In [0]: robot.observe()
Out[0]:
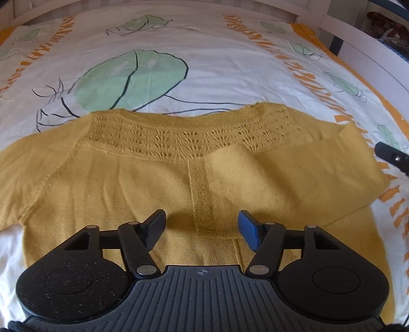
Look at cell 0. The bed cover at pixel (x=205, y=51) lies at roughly 40.6 centimeters from the camera.
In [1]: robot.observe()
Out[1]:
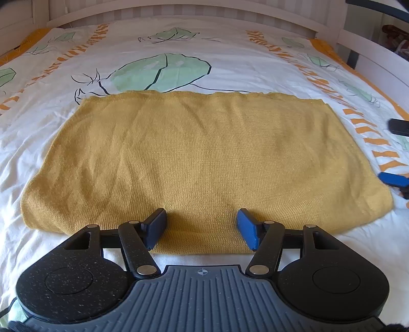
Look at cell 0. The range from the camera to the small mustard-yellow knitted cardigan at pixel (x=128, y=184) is 17.4 centimeters.
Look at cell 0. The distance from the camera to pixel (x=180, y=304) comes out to 4.5 centimeters.
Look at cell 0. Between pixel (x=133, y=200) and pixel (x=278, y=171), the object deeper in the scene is pixel (x=278, y=171).
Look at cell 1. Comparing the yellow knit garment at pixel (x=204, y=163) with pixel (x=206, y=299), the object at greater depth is the yellow knit garment at pixel (x=204, y=163).
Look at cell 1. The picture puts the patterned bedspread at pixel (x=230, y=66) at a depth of 39.9 centimeters.
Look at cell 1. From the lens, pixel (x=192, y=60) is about 42.3 centimeters away.
